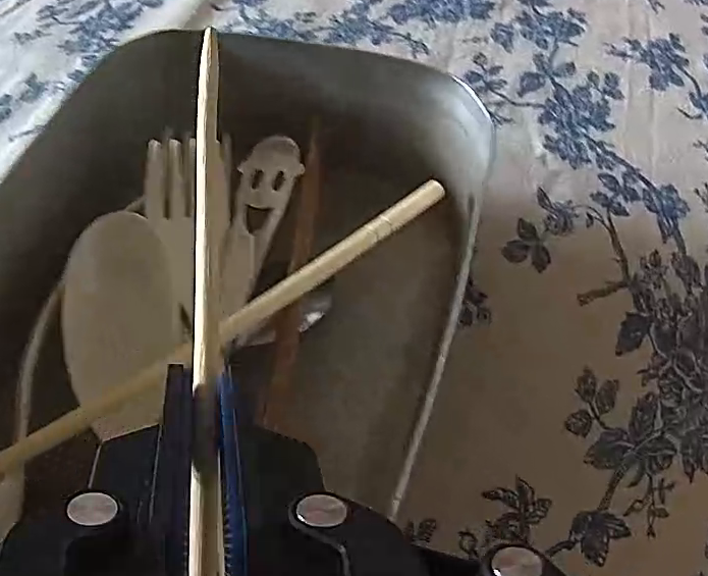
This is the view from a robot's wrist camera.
nearer to lens (point (303, 250) / point (1, 28)) ... point (303, 250)
far object point (630, 316) vs point (112, 311) ... point (630, 316)
depth excess of point (520, 13) over point (496, 452) ... 115 millimeters
depth at point (216, 55) ... 177 millimeters
real distance point (216, 55) to point (520, 13) ... 178 millimeters
